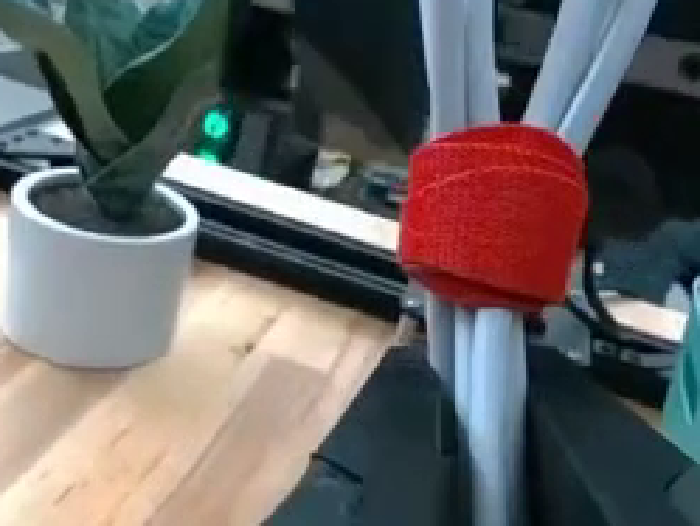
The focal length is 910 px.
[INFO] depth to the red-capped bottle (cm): not in frame
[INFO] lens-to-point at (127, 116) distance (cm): 44.1
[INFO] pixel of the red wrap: (493, 217)
